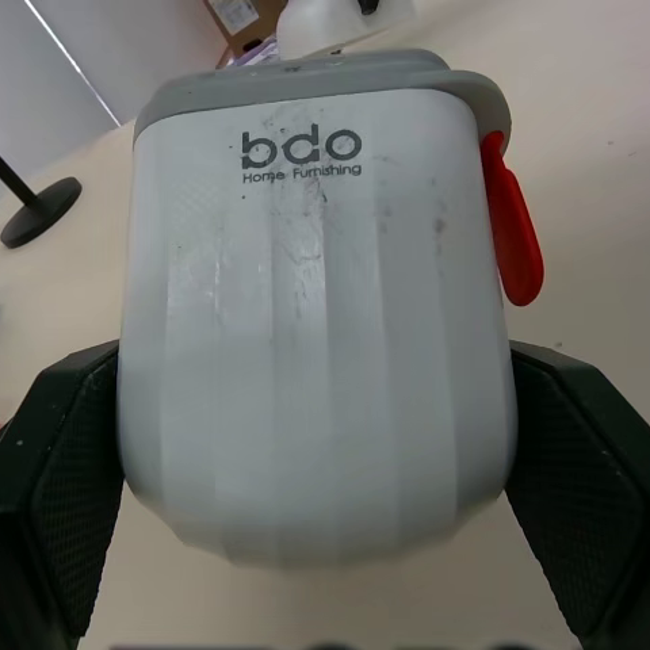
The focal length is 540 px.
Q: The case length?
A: About 8.2 cm.
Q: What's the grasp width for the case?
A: About 5.8 cm.
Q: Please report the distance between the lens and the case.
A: About 7.4 cm.
